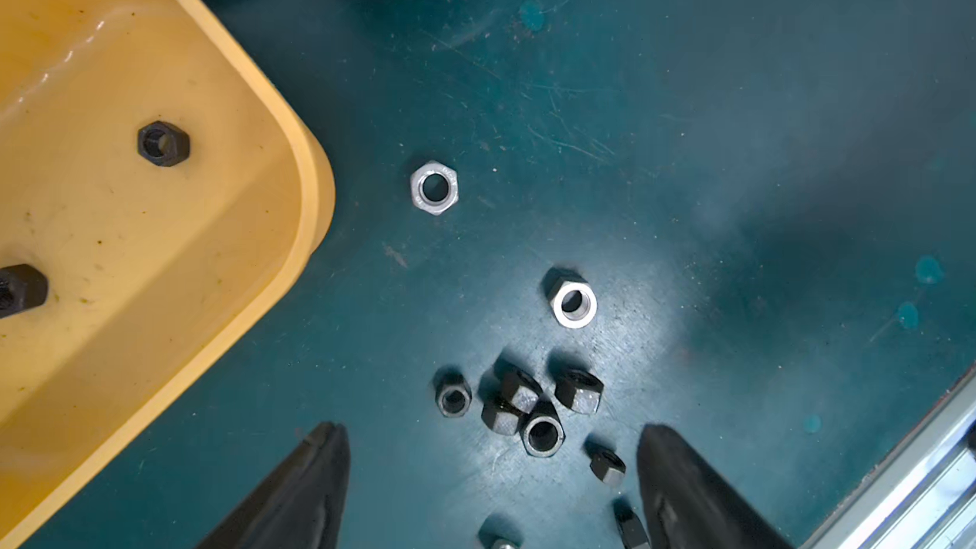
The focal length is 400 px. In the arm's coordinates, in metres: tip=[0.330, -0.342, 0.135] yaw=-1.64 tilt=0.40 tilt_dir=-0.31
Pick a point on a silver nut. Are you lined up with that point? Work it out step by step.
Silver nut: at (435, 207)
Where the gripper would land: (471, 305)
Offset right in the picture ≈ -0.018 m
Offset up in the picture ≈ 0.051 m
Picture right, in the arm's axes = (cos(yaw), sin(yaw)) = (cos(-1.64), sin(-1.64)) = (-0.069, -0.998)
Picture up, in the arm's axes = (-sin(yaw), cos(yaw)) = (0.998, -0.069)
Move = offset right × picture right + offset up × picture up = -0.018 × (-0.069, -0.998) + 0.051 × (0.998, -0.069) = (0.052, 0.014) m
New position = tip + move = (0.330, -0.342) + (0.052, 0.014) = (0.382, -0.328) m
Length of the move = √(0.052² + 0.014²) = 0.054 m
Lined up (within 0.02 m)? 0.054 ≥ 0.02, so no
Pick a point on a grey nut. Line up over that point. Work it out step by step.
Grey nut: at (580, 388)
Where the gripper would land: (471, 305)
Offset right in the picture ≈ 0.055 m
Offset up in the picture ≈ -0.036 m
Picture right, in the arm's axes = (cos(yaw), sin(yaw)) = (cos(-1.64), sin(-1.64)) = (-0.069, -0.998)
Picture up, in the arm's axes = (-sin(yaw), cos(yaw)) = (0.998, -0.069)
Move = offset right × picture right + offset up × picture up = 0.055 × (-0.069, -0.998) + (-0.036) × (0.998, -0.069) = (-0.040, -0.052) m
New position = tip + move = (0.330, -0.342) + (-0.040, -0.052) = (0.290, -0.394) m
Length of the move = √((-0.040)² + (-0.052)²) = 0.066 m
Lined up before moving (within 0.02 m)? 0.066 ≥ 0.02, so no
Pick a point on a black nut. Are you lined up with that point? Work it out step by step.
Black nut: at (161, 141)
Where the gripper would land: (471, 305)
Offset right in the picture ≈ -0.147 m
Offset up in the picture ≈ 0.080 m
Picture right, in the arm's axes = (cos(yaw), sin(yaw)) = (cos(-1.64), sin(-1.64)) = (-0.069, -0.998)
Picture up, in the arm's axes = (-sin(yaw), cos(yaw)) = (0.998, -0.069)
Move = offset right × picture right + offset up × picture up = -0.147 × (-0.069, -0.998) + 0.080 × (0.998, -0.069) = (0.090, 0.141) m
New position = tip + move = (0.330, -0.342) + (0.090, 0.141) = (0.420, -0.201) m
Length of the move = √(0.090² + 0.141²) = 0.167 m
Lined up (within 0.02 m)? 0.167 ≥ 0.02, so no
